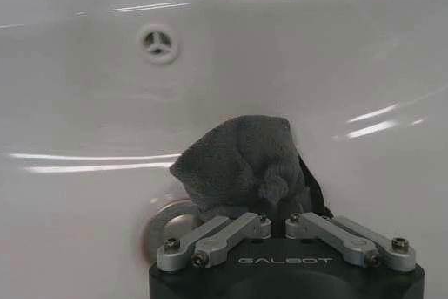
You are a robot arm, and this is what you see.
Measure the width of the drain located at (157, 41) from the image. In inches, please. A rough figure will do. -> 1 inch.
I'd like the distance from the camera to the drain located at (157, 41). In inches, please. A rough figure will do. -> 9 inches.
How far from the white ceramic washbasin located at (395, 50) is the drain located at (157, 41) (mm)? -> 165 millimetres.
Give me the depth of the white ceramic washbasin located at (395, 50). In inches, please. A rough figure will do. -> 9 inches.
